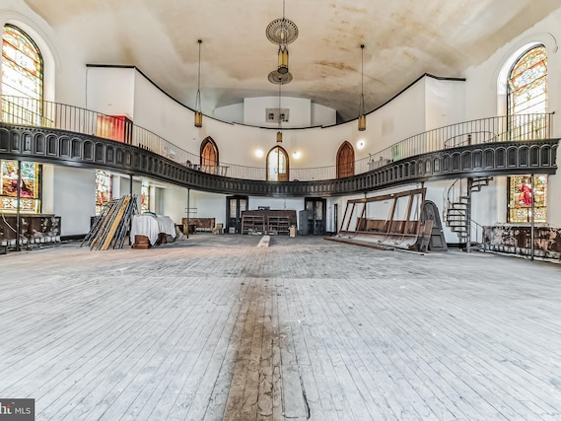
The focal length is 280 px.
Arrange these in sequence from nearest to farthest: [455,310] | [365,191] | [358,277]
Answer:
[455,310]
[358,277]
[365,191]

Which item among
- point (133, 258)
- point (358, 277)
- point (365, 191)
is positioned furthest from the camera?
point (365, 191)

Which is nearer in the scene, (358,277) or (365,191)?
(358,277)

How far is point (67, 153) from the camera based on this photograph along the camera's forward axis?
844 centimetres

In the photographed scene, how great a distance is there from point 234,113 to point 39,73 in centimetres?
1137

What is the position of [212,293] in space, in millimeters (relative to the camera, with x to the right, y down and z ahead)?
(-851, 1038, 3530)

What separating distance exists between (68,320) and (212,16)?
37.8 feet

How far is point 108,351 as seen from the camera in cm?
195

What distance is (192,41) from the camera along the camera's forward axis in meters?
11.8

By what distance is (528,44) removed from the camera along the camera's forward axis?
8.61 metres

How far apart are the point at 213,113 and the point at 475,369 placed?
64.9 feet

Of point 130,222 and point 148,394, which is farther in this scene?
point 130,222

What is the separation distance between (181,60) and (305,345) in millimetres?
14297

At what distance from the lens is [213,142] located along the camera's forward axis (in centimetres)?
1699

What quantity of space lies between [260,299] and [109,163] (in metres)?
8.43

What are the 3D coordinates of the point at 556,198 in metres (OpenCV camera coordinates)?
(7.46, -0.32, 7.55)

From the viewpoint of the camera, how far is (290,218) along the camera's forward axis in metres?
17.7

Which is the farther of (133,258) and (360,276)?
(133,258)

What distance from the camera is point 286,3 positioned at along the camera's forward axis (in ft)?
32.4

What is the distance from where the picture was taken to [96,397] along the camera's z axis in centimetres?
142

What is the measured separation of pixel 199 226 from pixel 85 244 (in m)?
8.97

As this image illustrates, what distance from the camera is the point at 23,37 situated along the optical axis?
8741mm

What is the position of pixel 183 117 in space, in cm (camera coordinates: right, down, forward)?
(-515, -495, 1505)
